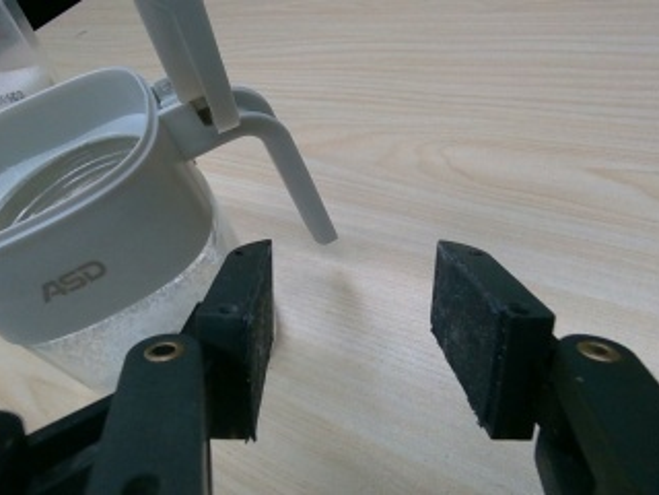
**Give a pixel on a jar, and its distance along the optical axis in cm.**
(46, 256), 10 cm

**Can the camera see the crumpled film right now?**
No

